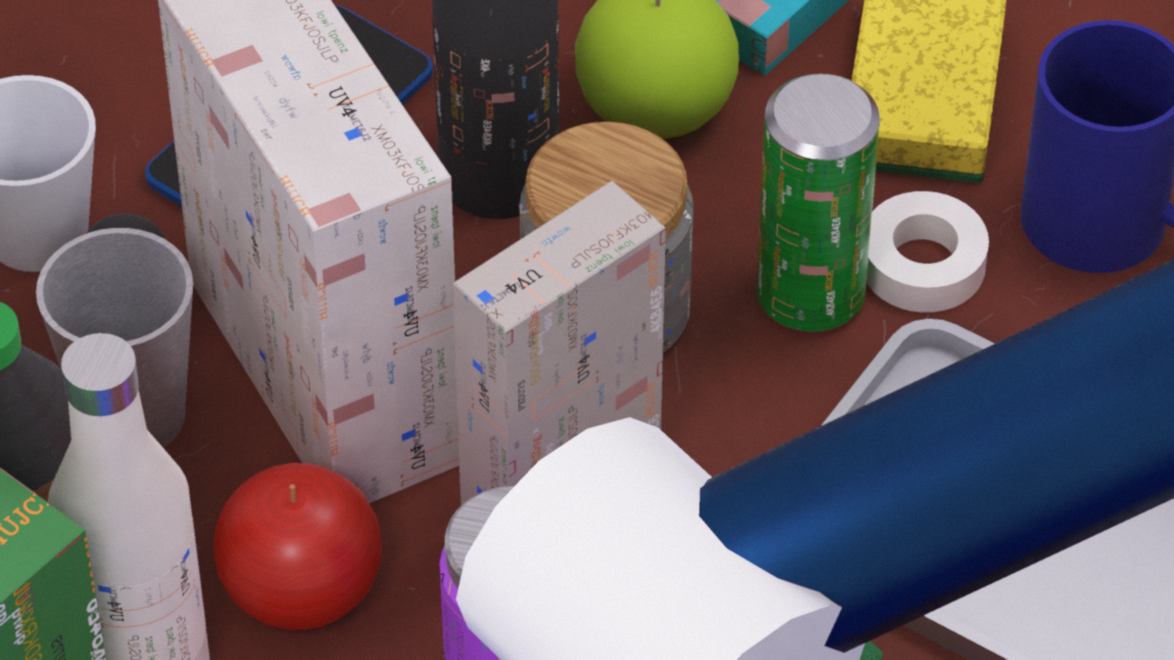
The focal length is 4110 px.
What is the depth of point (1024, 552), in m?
1.45
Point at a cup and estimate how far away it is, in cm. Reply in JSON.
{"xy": [42, 169], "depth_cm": 202.1}
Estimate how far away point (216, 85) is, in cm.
180.9
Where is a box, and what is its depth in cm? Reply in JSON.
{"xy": [559, 337], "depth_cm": 179.0}
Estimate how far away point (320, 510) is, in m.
1.83
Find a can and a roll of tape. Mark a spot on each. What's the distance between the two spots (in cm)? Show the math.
Can: pixel (816, 202), depth ~ 190.3 cm
Roll of tape: pixel (933, 225), depth ~ 201.0 cm
Difference across the image ~ 6.4 cm
Depth difference = 201.0 - 190.3 = 10.7 cm
Total distance = sqrt(difference across the image**2 + depth difference**2) = sqrt(6.4**2 + 10.7**2) = 12.5 cm
